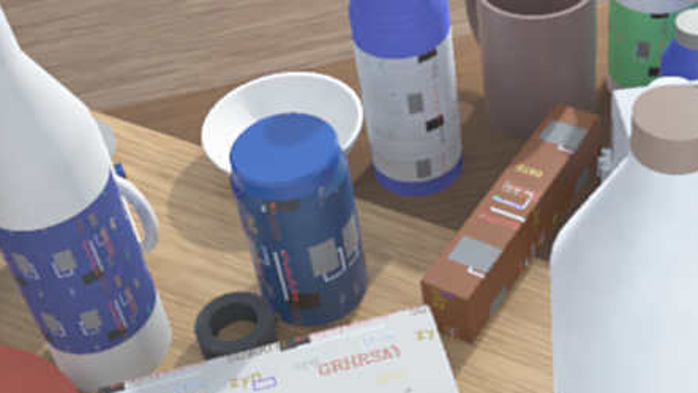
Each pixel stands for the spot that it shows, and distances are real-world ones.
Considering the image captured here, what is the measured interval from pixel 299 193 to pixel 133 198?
0.136 meters

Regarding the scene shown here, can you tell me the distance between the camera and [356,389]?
625 millimetres

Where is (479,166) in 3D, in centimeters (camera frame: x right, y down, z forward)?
(9.7, -2.2, 82.8)

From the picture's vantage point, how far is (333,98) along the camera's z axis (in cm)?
87.5

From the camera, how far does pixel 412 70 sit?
2.409 feet

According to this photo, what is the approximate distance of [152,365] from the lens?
0.726 meters

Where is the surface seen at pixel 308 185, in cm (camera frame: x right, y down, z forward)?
(-2.4, -0.7, 65.1)

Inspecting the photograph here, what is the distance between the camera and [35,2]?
2567mm

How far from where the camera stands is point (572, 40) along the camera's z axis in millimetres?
780

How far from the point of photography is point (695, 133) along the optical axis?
367 mm

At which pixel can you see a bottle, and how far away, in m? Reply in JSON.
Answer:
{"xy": [45, 190], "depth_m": 0.603}

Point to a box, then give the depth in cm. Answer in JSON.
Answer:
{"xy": [510, 223], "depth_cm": 71.8}

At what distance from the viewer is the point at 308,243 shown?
67.7 centimetres
